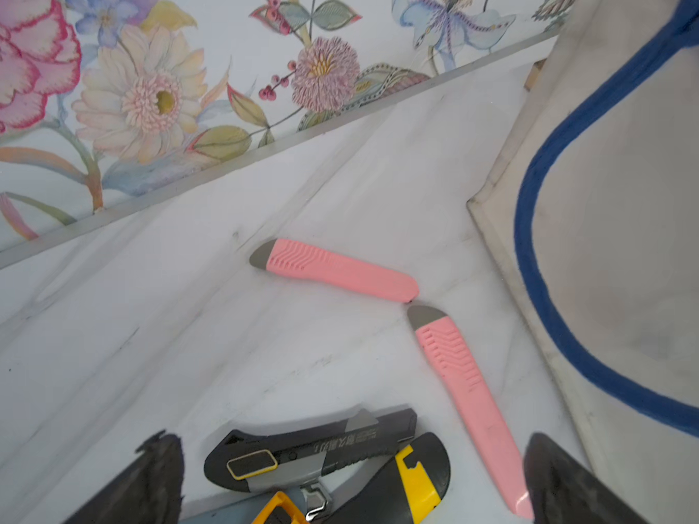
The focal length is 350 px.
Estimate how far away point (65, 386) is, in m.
0.289
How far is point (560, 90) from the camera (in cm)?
21.9
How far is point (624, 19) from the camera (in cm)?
17.0
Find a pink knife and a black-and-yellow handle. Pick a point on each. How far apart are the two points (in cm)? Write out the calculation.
Pink knife: at (289, 258), depth ≈ 32.3 cm
Black-and-yellow handle: at (378, 517), depth ≈ 23.7 cm
Offset across the image ≈ 18.2 cm
Depth offset = 32.3 - 23.7 = 8.6 cm
Straight-line distance = √(offset across the image² + depth offset²) = √(18.2² + 8.6²) = 20.1 cm
